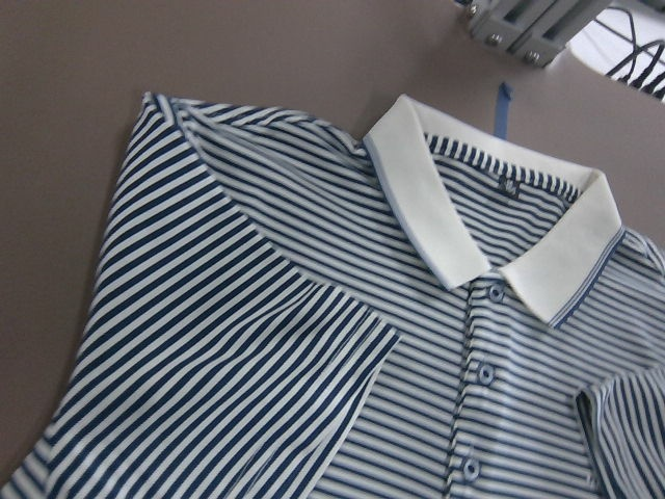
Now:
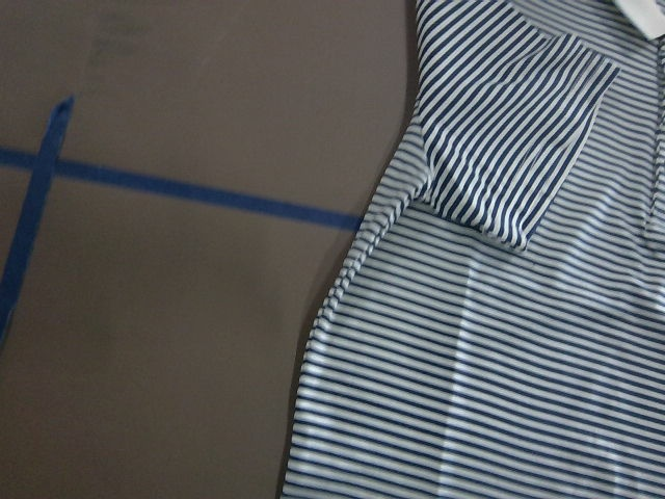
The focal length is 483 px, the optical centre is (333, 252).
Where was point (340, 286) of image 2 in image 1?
out of view
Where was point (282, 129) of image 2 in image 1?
out of view
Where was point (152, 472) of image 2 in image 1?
out of view
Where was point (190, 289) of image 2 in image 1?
out of view
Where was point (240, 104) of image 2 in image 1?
out of view
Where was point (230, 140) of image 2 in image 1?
out of view
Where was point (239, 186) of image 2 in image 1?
out of view
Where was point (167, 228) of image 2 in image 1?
out of view
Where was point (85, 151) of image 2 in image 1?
out of view
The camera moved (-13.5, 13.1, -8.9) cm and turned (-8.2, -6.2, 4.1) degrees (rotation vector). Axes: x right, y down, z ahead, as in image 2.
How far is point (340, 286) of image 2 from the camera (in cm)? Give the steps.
Same point in image 1: out of view, so can't triangulate
Depth by eye ~ 27.0 cm
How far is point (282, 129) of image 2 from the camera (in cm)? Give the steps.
Same point in image 1: out of view, so can't triangulate
Depth by eye ~ 28.4 cm
